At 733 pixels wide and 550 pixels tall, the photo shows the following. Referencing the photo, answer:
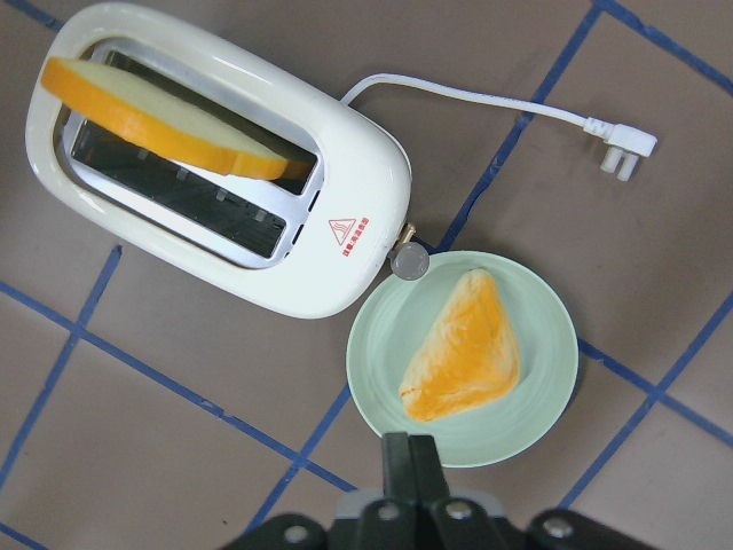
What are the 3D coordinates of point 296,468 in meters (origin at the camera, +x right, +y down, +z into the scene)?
(-0.075, 0.191, 0.516)

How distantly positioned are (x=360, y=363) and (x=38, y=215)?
0.319m

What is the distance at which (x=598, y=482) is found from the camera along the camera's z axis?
50.3 cm

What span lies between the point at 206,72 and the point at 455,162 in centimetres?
22.7

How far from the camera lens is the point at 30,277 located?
48.9cm

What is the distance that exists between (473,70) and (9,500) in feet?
2.024

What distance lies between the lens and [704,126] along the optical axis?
430 mm

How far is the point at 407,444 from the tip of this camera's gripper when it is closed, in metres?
0.016

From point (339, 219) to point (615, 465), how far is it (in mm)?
380

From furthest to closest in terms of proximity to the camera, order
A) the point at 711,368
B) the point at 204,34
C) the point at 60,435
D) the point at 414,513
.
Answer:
the point at 60,435
the point at 711,368
the point at 204,34
the point at 414,513

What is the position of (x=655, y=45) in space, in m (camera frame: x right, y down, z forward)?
(0.225, -0.180, 0.419)

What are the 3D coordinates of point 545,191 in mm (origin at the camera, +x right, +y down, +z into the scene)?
(146, -67, 448)

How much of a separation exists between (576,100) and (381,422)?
325 mm

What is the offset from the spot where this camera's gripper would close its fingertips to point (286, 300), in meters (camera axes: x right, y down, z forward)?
(-0.062, -0.043, 0.156)

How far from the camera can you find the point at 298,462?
1.687ft

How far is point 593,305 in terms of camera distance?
467 mm

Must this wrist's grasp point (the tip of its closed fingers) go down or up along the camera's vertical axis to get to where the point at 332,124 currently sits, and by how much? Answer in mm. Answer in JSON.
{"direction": "up", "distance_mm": 142}

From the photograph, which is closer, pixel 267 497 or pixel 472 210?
pixel 472 210

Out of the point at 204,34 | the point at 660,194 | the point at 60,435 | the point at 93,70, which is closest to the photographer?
the point at 93,70

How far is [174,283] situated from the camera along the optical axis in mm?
482

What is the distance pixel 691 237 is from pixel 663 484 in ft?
0.773

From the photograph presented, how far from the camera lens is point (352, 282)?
0.313 meters

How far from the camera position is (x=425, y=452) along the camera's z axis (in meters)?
0.143

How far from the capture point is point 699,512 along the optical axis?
0.504m

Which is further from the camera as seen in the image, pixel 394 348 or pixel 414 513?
pixel 394 348

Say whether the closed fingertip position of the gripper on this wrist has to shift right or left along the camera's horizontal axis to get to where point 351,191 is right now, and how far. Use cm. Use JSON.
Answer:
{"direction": "left", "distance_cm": 2.3}
